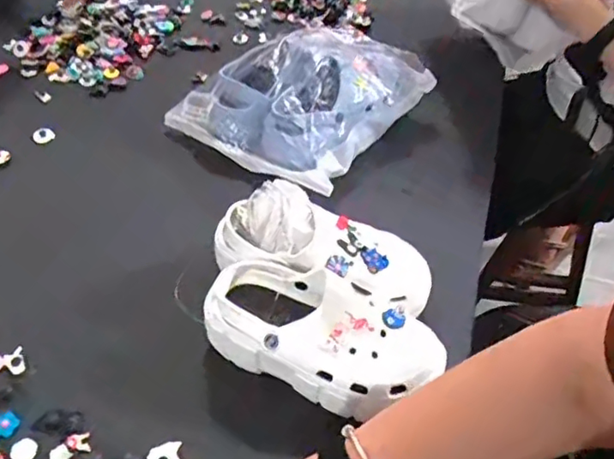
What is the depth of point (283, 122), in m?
0.855
